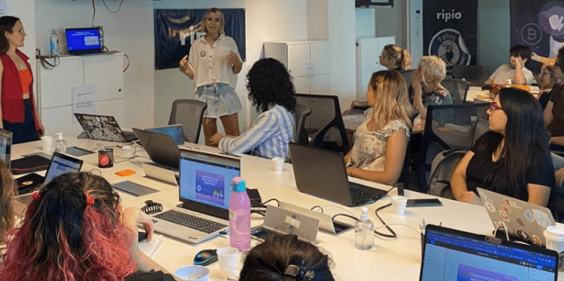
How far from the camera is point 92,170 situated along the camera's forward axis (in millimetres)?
4379

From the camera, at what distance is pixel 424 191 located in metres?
5.21

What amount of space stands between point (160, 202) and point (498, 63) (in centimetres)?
861

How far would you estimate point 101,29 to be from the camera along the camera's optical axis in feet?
23.6

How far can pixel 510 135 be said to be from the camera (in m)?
3.55

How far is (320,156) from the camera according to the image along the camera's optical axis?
3.50 meters

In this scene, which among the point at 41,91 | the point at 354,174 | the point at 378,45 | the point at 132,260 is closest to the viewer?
the point at 132,260

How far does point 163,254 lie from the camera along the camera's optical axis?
114 inches

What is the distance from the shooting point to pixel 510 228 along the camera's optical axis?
268 centimetres

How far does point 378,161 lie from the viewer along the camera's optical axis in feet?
14.2

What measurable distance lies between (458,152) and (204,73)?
385 cm

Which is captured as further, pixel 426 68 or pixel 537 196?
pixel 426 68

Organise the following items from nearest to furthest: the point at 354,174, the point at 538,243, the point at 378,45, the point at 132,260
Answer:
the point at 132,260
the point at 538,243
the point at 354,174
the point at 378,45

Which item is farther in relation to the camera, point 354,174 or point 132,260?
point 354,174

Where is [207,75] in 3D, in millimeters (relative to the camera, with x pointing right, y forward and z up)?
(-744, 7460, 654)

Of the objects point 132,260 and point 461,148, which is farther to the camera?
point 461,148

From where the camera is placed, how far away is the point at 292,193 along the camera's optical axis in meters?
3.73

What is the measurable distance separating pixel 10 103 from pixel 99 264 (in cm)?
449

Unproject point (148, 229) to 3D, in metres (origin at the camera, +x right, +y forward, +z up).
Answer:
(-0.54, 3.00, -0.36)

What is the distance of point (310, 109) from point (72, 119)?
2.54m

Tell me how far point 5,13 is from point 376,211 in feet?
13.7

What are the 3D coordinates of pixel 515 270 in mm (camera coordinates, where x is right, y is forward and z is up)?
(629, 1962, -349)

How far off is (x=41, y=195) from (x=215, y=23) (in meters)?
5.40
